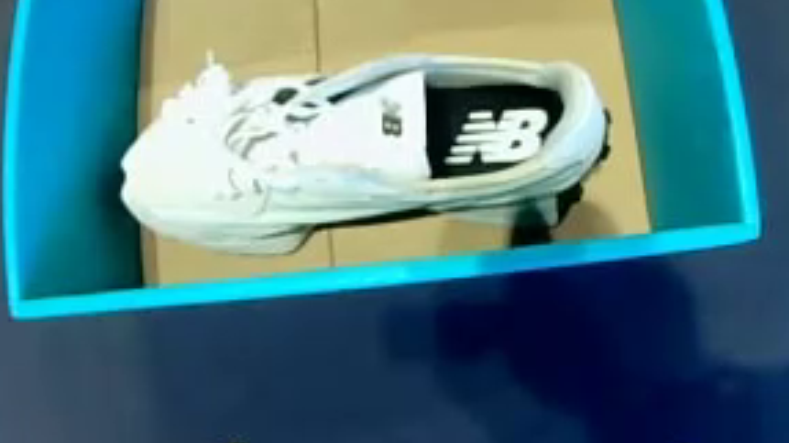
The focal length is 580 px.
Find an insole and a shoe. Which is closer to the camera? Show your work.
Insole: pixel (485, 130), depth: about 32.7 cm
Shoe: pixel (246, 166), depth: about 28.5 cm
Comparison: 28.5 < 32.7
Closer: shoe
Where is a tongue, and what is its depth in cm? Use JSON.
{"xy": [375, 130], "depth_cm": 26.9}
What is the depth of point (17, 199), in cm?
24.0
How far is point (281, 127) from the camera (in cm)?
28.4
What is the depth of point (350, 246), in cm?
37.6
